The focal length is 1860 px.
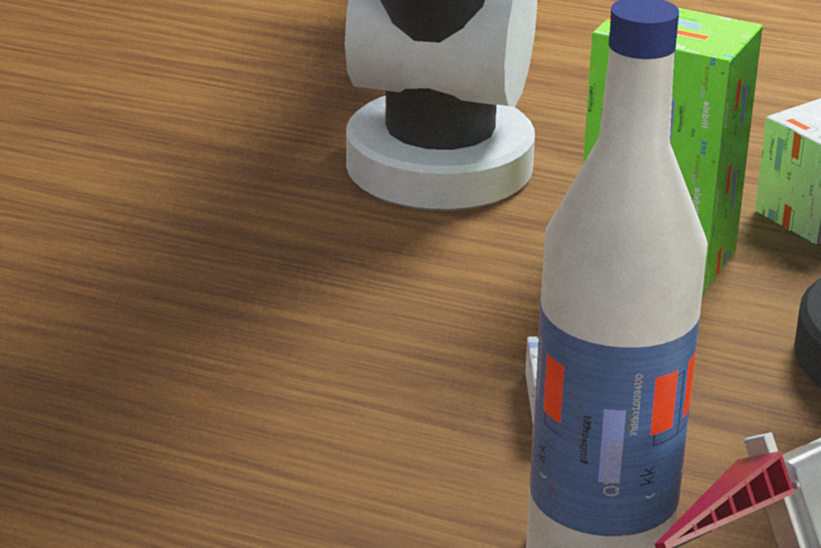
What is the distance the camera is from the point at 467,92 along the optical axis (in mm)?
1259

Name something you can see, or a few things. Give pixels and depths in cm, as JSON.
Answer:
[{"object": "bottle", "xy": [618, 313], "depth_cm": 85.0}]

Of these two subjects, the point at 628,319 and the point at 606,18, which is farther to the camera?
the point at 606,18

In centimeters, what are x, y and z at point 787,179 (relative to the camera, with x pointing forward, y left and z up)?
(125.7, -25.4, 6.4)

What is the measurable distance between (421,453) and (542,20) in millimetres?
635

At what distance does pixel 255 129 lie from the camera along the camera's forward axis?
139.1cm

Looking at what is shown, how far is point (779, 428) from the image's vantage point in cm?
106.6

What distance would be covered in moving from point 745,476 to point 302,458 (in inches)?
11.14

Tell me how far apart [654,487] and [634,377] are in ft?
0.229

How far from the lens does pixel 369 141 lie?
1.298 m

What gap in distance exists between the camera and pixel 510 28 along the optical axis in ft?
4.041

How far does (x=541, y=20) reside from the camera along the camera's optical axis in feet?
5.193

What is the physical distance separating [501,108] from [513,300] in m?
0.213

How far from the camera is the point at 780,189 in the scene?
1265 mm

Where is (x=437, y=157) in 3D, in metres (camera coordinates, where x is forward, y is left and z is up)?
(1.278, -0.019, 0.080)

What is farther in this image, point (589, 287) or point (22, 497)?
point (22, 497)

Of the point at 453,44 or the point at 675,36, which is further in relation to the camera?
the point at 453,44

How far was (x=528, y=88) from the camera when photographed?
4.798 ft
